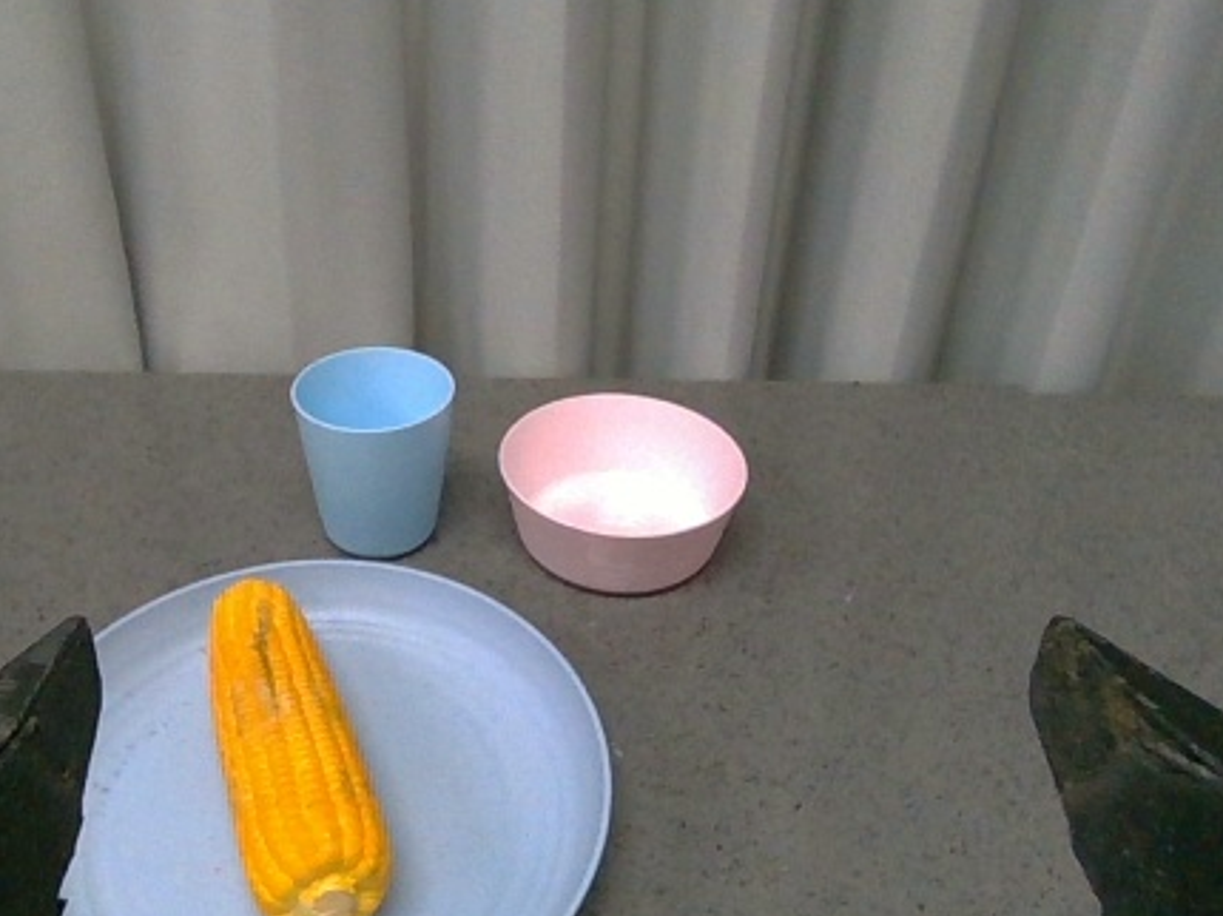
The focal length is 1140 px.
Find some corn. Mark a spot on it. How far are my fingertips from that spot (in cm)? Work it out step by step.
Where the fingertips would meet: at (539, 646), depth ~ 10.0 cm
Corn: at (314, 840), depth ~ 35.7 cm
Forward = object depth - fingertip depth = 35.7 - 10.0 = 25.7 cm
Right of the fingertips ~ -5.1 cm
Down from the fingertips ~ 11.9 cm
Distance = sqrt(forward**2 + right**2 + down**2) = sqrt(25.7**2 + (-5.1)**2 + 11.9**2) = 28.8 cm
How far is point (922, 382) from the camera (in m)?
0.711
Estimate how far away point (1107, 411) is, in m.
0.682
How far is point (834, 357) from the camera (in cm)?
72.5
